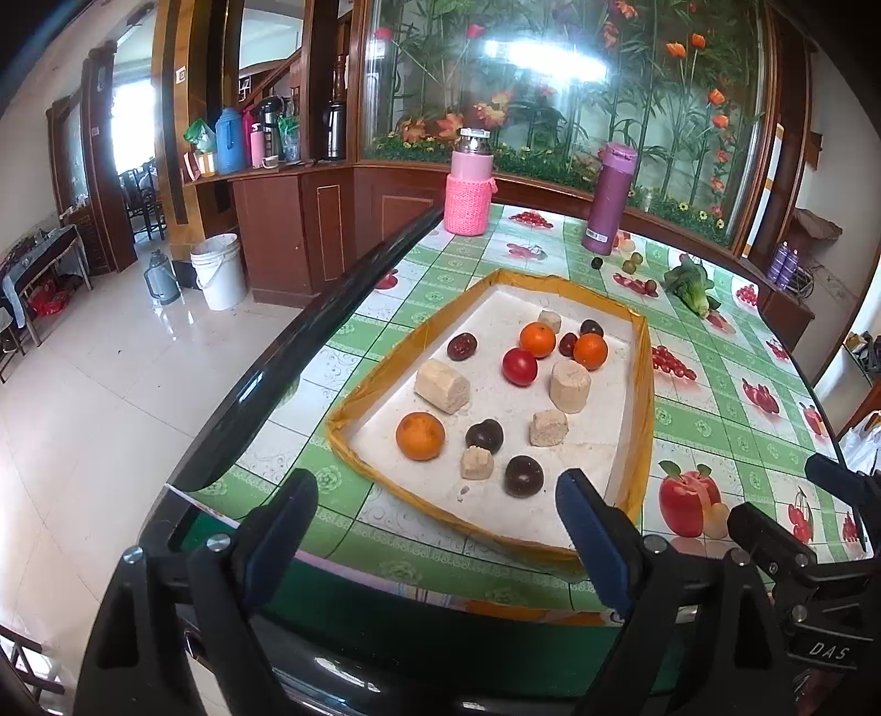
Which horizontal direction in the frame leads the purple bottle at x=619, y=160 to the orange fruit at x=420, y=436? Left
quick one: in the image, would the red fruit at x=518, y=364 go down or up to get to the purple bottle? Up
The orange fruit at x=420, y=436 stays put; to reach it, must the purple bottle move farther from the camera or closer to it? Closer
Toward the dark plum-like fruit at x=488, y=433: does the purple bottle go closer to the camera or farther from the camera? Closer
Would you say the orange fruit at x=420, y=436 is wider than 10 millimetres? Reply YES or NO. YES
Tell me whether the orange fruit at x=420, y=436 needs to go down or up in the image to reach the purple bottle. Up
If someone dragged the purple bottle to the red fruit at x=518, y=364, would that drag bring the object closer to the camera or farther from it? Closer
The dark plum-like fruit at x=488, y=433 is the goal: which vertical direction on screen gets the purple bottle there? Down
